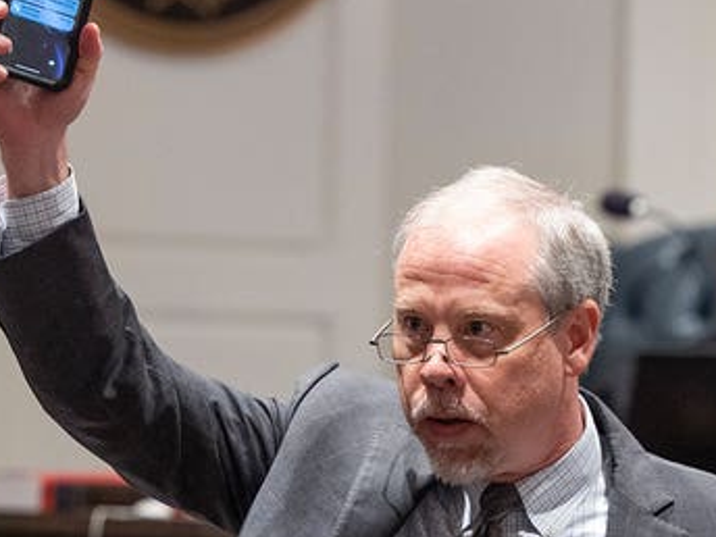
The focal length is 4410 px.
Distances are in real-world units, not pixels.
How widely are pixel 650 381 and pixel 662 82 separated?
401cm

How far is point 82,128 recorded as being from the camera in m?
10.9

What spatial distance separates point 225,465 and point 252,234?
21.4 ft

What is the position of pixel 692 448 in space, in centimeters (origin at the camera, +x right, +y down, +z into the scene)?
(58, 31, 761)

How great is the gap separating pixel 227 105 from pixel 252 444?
20.9 feet

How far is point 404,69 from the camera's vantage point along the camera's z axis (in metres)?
11.4

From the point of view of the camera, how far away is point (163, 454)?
4.51m

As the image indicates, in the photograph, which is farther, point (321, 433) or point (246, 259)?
point (246, 259)

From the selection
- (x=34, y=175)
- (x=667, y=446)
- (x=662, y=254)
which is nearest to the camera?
(x=34, y=175)

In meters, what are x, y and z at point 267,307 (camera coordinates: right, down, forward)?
(-0.23, 0.10, 11.20)

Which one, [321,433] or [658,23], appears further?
[658,23]

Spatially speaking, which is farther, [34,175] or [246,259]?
[246,259]

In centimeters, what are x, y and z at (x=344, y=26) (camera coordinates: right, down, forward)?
(-3, -62, 1125)

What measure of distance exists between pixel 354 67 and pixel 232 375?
87 centimetres

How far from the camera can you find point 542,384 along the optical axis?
4.50 meters

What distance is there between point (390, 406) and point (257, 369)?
625 centimetres

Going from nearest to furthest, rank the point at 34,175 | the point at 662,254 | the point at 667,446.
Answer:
the point at 34,175
the point at 667,446
the point at 662,254

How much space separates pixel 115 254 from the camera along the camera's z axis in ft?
35.8

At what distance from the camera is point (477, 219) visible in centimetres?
447

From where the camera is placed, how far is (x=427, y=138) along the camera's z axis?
37.4 feet

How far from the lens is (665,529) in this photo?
4.49 metres

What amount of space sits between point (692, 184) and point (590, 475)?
691cm

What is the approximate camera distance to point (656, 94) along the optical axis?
11.5 m
